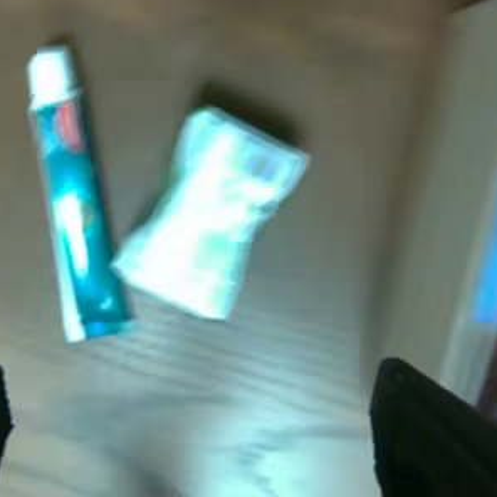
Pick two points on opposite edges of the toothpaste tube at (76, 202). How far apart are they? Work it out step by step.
Real span ≈ 14.5 cm
Endpoints: (52, 48), (98, 334)
Span in the image = sqrt((98 - 52)^2 + (334 - 48)^2) = 290 px
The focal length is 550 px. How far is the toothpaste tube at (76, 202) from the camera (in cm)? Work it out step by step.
Depth = focal length * real span / span in the image = 550 * 14.5 / 290 = 27.5 cm
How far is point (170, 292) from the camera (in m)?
0.252
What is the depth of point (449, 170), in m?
0.225
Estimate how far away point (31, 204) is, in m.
0.283
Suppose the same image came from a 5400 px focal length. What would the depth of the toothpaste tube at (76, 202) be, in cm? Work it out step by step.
Depth = focal length * real span / span in the image = 5400 * 14.5 / 290 = 270.0 cm
